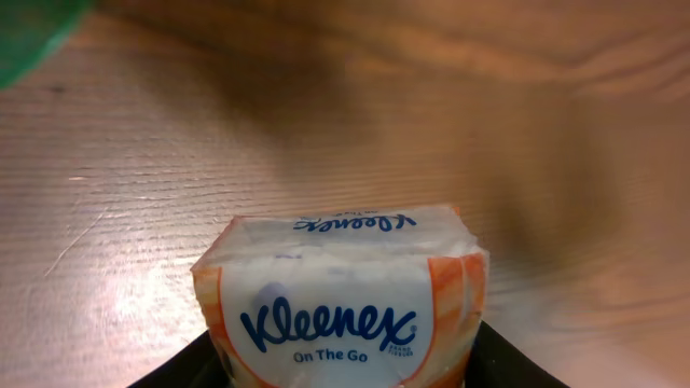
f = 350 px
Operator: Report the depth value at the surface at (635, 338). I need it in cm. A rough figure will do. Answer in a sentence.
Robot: Its depth is about 43 cm.
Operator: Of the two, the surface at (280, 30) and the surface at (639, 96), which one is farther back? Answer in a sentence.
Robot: My answer is the surface at (639, 96).
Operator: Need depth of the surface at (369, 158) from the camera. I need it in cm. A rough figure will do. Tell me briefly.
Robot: Estimated at 20 cm.
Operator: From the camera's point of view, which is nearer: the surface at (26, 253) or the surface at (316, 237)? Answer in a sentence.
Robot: Pretty sure it's the surface at (316, 237).
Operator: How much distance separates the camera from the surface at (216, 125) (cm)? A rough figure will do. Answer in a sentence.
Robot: The camera is 16 cm from the surface at (216, 125).
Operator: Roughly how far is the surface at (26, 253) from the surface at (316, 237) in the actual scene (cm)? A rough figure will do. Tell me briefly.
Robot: Approximately 15 cm.
